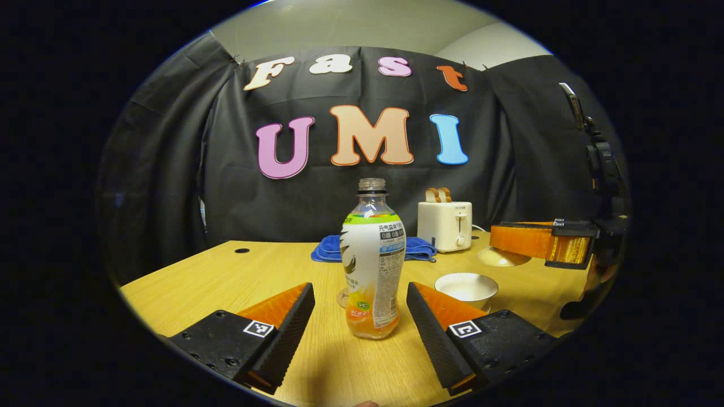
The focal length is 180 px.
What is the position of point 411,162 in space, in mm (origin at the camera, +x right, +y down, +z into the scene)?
(217, -218, 750)

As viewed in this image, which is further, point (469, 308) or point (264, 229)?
point (264, 229)

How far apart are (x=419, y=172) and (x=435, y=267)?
50.5cm

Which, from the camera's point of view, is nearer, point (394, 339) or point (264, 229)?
point (394, 339)

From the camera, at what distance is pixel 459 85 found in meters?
0.808

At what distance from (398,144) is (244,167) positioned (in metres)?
0.689

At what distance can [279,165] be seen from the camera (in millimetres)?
692

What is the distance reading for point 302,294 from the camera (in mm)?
116

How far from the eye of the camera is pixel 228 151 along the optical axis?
61.1 centimetres

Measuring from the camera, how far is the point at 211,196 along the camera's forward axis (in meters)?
0.565

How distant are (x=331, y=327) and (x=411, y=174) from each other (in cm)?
70.2

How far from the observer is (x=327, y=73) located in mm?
716

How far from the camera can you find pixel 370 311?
0.149 m

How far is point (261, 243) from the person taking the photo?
610mm

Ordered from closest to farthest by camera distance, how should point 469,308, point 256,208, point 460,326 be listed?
point 460,326 < point 469,308 < point 256,208

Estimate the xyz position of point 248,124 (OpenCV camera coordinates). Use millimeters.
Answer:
(-549, -453, 666)

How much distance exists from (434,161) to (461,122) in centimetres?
36.6

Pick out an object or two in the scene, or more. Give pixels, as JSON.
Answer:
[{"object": "teacup", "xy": [467, 288]}, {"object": "lid", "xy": [501, 258]}, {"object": "water bottle", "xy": [373, 263]}]
